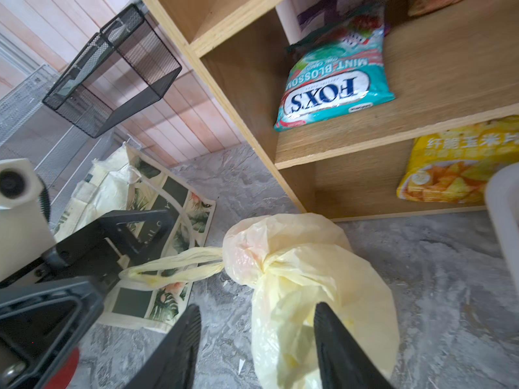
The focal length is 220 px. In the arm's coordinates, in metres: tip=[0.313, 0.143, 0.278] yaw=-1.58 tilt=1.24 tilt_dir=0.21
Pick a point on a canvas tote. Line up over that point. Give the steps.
Canvas tote: at (121, 181)
Going straight down, the gripper lands at: (368, 362)
Offset right in the image ≈ -0.341 m
Offset up in the image ≈ 0.279 m
Image right, in the arm's axes = (cos(yaw), sin(yaw)) = (cos(-1.58), sin(-1.58)) = (-0.009, -1.000)
Image up, in the arm's axes = (-sin(yaw), cos(yaw)) = (1.000, -0.009)
Move = offset right * image right + offset up * image up = -0.341 * (-0.009, -1.000) + 0.279 * (1.000, -0.009) = (0.282, 0.338) m
New position = tip + move = (0.313, 0.143) + (0.282, 0.338) = (0.595, 0.481) m
Length of the move = sqrt(0.282^2 + 0.338^2) = 0.440 m
Already lined up (within 0.02 m)? 0.440 >= 0.02, so no
